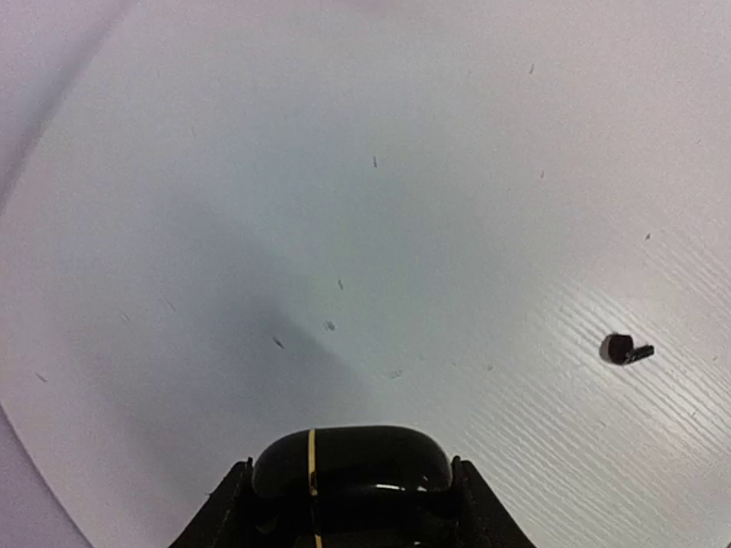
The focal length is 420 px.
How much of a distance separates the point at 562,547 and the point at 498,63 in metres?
0.311

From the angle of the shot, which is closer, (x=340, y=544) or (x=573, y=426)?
(x=340, y=544)

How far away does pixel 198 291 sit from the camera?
27.0 centimetres

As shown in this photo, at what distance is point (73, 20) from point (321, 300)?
1.306 ft

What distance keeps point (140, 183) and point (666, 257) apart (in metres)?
0.375

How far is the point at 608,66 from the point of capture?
225 mm

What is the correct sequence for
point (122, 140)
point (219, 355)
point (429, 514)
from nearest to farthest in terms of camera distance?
1. point (429, 514)
2. point (219, 355)
3. point (122, 140)

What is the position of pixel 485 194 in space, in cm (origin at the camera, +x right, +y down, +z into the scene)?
(7.1, -4.6, 23.6)

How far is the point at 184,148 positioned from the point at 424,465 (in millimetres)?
288

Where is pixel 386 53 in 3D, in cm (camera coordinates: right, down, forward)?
(1.5, -15.1, 26.0)

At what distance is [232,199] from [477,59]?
19.0 centimetres

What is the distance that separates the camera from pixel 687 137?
8.23 inches

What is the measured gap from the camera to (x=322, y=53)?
27.1 centimetres

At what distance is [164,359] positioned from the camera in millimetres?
271

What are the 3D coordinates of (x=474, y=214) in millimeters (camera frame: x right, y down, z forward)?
(64, -34, 236)

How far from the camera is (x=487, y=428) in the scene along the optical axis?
22.2cm

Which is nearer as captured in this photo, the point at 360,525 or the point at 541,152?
the point at 360,525

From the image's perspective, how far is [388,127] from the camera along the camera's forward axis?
25.3 centimetres

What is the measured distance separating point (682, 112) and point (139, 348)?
0.421 meters

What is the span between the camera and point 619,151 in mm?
220

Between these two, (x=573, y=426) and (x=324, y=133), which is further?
(x=324, y=133)

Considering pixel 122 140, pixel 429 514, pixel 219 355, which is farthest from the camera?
pixel 122 140

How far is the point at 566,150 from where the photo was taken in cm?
22.7
